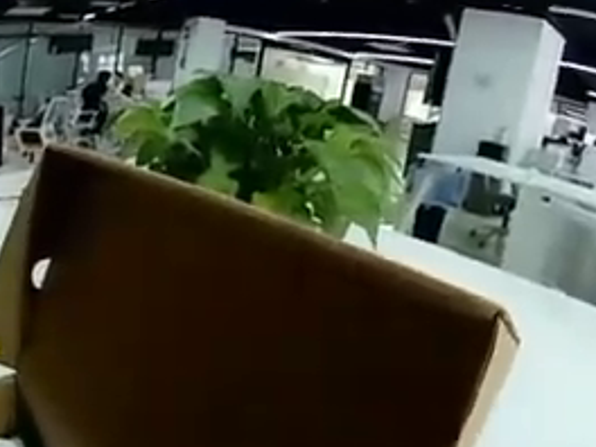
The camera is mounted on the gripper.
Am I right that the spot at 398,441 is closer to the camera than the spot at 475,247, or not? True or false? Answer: True
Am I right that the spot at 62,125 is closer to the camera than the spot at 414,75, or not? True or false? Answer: True
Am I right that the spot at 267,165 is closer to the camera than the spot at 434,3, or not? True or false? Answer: True
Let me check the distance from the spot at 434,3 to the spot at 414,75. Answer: 1.05 m
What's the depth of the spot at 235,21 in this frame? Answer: 6.58 m
